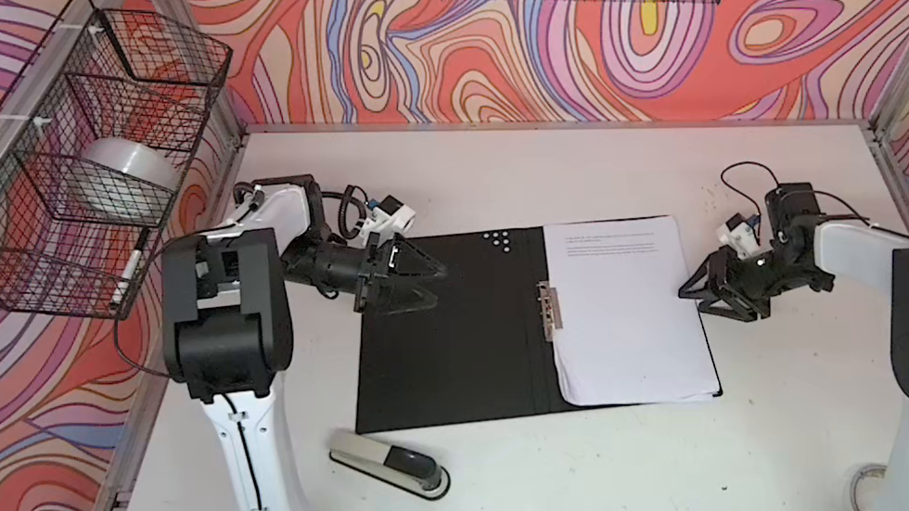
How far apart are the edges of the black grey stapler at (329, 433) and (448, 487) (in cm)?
16.6
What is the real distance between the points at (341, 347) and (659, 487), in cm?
46.3
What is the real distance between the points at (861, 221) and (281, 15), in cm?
89.8
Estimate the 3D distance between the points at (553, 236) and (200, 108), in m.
0.532
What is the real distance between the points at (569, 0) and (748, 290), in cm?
53.7
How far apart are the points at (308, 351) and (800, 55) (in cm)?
92.5
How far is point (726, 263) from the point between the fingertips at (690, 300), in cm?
10.9
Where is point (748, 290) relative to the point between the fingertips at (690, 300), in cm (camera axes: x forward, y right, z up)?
-9.2, 5.5, 2.8
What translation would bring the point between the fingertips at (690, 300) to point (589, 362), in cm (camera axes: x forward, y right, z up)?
-5.7, -15.2, -7.5
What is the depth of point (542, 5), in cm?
110.6
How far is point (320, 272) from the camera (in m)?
0.812
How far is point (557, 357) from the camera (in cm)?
94.0
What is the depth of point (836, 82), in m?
1.221
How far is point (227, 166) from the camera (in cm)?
123.7
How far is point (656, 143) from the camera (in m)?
1.258
